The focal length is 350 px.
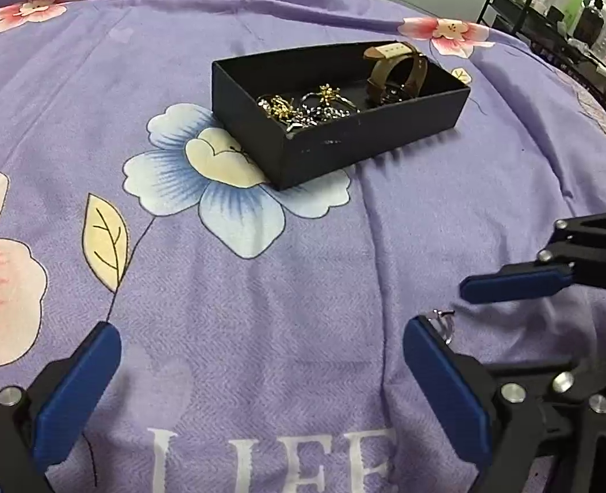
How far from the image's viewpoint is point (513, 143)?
291 mm

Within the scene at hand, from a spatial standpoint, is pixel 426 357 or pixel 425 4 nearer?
pixel 426 357

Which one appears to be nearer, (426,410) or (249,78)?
(426,410)

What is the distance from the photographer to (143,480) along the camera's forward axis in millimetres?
95

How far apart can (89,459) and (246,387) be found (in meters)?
0.068

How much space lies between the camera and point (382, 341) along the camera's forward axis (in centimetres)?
15.7

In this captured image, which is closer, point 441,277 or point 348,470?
point 348,470

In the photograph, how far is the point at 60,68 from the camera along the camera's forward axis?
0.234 metres

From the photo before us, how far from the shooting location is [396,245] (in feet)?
0.627

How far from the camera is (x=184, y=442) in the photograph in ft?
0.356

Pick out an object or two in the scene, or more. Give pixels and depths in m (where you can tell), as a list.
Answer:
- ring (442, 322)
- brown-strap watch (397, 75)
- black box (354, 144): 0.213 m

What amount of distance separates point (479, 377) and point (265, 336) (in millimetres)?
90

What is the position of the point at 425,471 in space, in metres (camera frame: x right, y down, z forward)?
(0.054, 0.095, 0.121)

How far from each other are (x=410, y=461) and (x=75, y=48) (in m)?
0.420

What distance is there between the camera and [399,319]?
0.535ft

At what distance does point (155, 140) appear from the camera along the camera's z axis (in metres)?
0.209

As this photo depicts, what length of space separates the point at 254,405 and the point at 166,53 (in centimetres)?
30.7

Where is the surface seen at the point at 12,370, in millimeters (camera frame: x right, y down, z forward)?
(-116, 54, 101)
